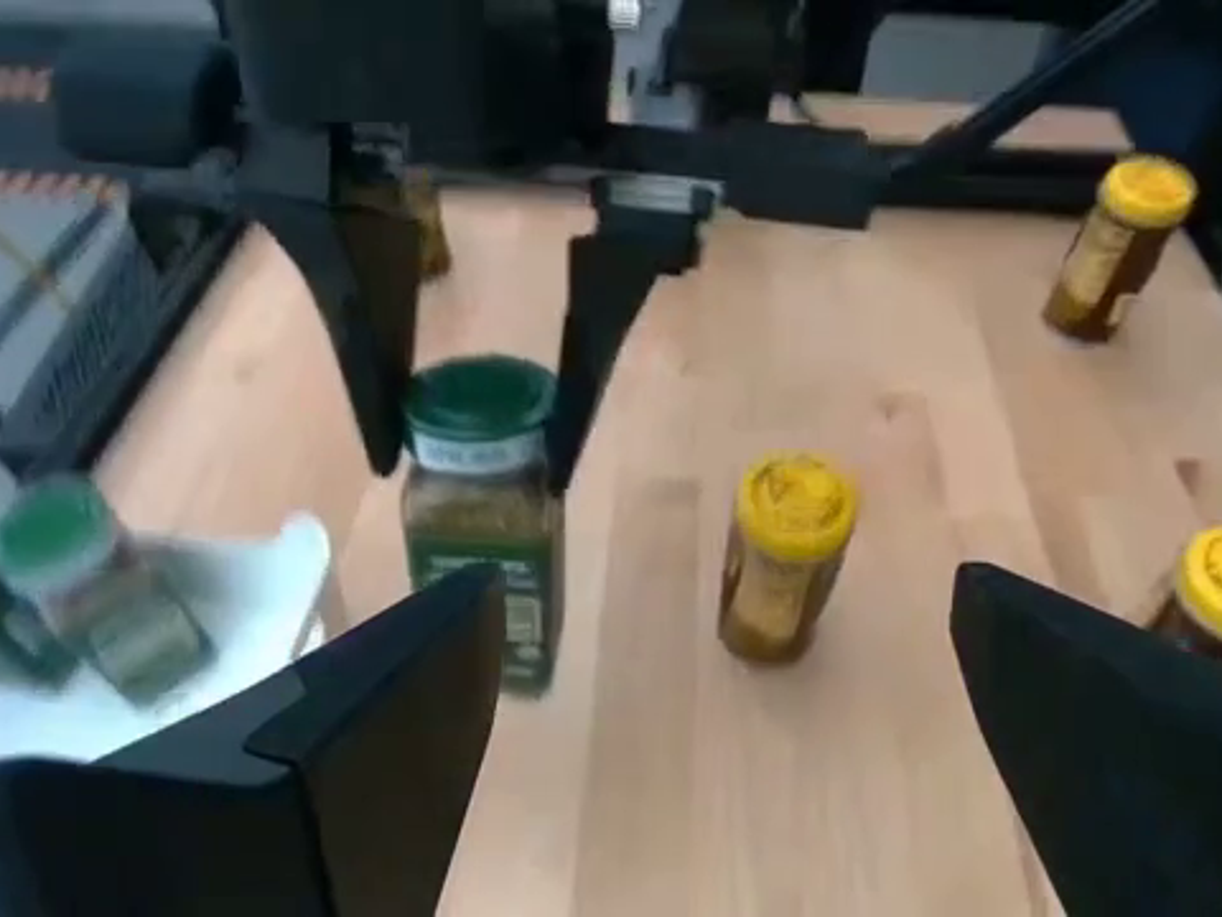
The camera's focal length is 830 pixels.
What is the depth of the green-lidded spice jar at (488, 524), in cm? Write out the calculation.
Actual size: about 4.2 cm
Edge pixels: (406, 524), (561, 524)
Size in pixels = 561 - 406 = 155 px
Distance = focal length * actual size / size in pixels = 830 * 4.2 / 155 = 22.5 cm
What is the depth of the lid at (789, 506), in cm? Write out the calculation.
Actual size: about 4.7 cm
Edge pixels: (737, 506), (856, 506)
Size in pixels = 856 - 737 = 119 px
Distance = focal length * actual size / size in pixels = 830 * 4.7 / 119 = 32.8 cm
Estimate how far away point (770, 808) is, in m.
0.357
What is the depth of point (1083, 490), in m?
0.474
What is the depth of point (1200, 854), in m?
0.066
